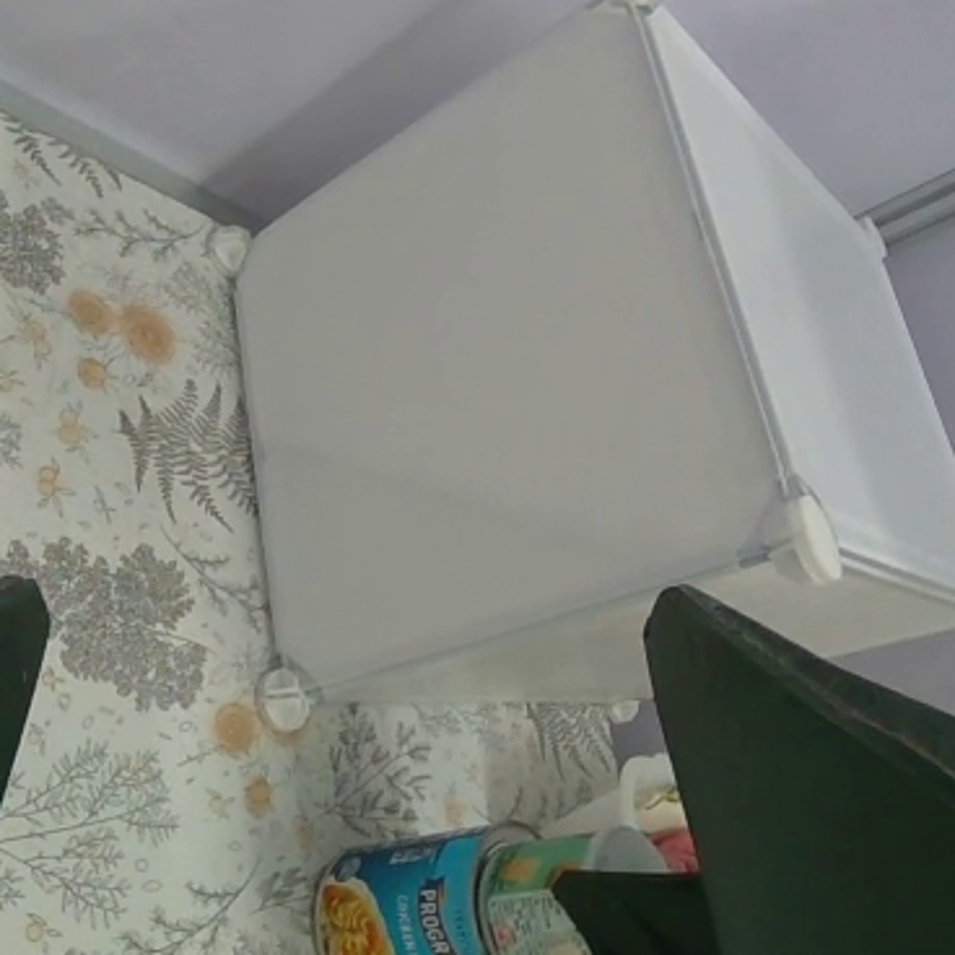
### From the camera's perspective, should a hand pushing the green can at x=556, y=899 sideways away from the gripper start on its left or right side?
left

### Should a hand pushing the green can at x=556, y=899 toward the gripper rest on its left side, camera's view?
no

